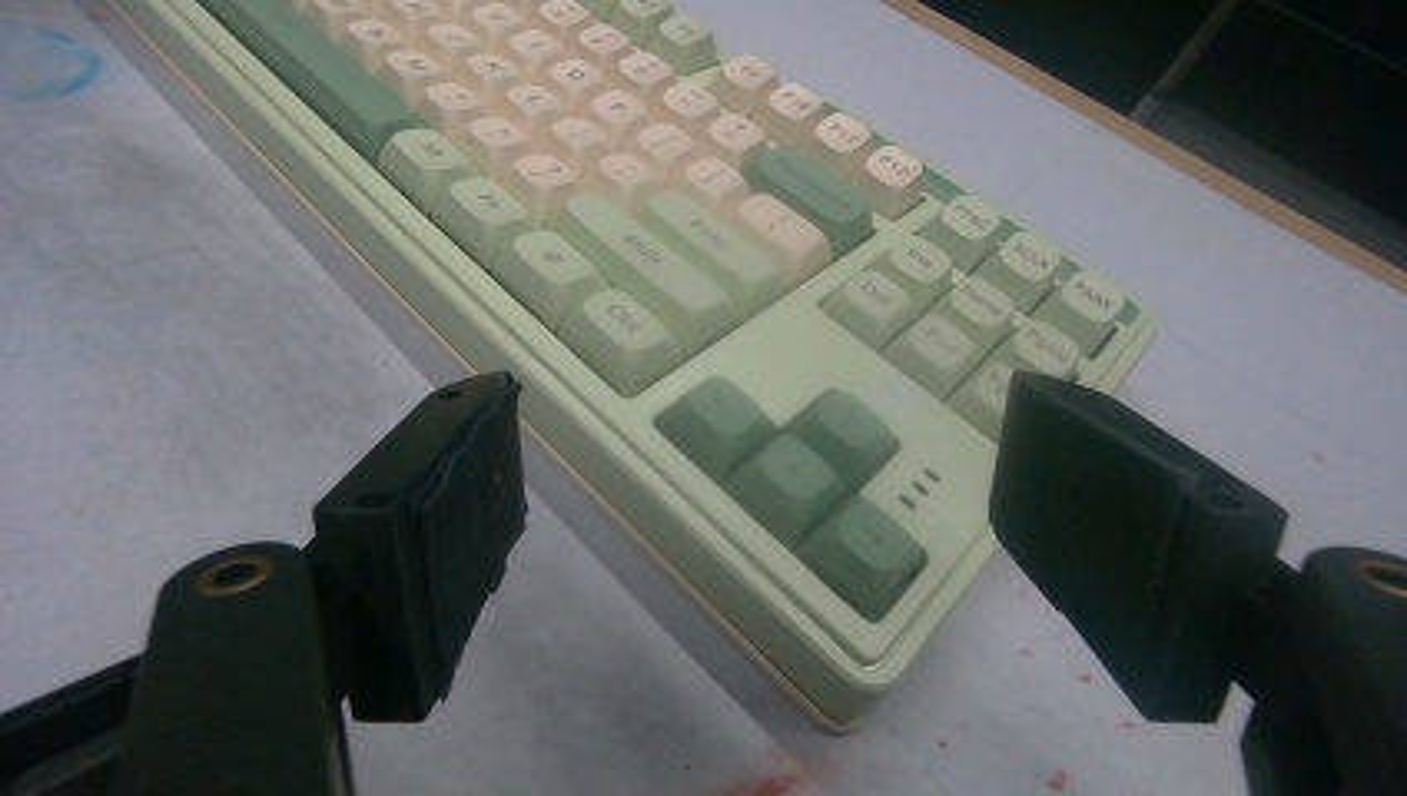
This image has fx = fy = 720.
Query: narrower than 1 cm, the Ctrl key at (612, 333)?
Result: nope
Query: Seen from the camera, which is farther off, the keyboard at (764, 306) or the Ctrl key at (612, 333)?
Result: the keyboard
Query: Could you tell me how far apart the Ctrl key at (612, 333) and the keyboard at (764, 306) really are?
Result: 4 cm
